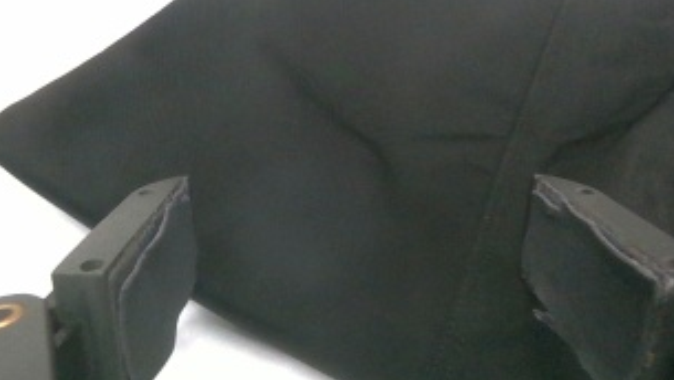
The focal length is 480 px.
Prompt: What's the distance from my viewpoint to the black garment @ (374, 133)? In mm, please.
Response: Depth: 179 mm.

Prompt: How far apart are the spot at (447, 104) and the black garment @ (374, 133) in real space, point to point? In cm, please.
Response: Straight line: 3.0 cm.

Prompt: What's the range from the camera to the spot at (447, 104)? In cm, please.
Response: 18.3 cm.

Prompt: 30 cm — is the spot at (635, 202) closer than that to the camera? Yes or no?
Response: yes

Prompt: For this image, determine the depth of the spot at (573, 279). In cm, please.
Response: 8.4 cm from the camera.

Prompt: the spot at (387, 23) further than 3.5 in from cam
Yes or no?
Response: yes

